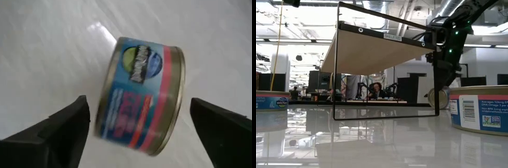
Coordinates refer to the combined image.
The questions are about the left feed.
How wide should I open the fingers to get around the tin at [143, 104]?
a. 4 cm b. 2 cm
a
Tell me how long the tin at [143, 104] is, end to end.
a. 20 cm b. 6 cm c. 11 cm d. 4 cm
b
